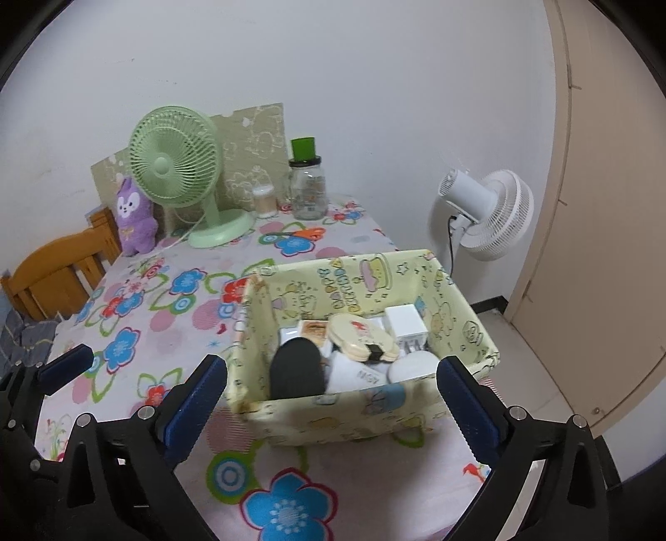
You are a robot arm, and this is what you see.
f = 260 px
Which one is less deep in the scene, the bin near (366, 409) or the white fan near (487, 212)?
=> the bin
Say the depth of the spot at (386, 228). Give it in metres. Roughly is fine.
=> 0.79 m
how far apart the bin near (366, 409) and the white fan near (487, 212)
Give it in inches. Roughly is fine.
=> 26 in
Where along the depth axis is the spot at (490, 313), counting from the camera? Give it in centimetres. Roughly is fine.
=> 124 cm
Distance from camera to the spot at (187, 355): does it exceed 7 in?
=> yes
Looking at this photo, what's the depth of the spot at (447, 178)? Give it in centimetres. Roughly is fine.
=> 62 cm
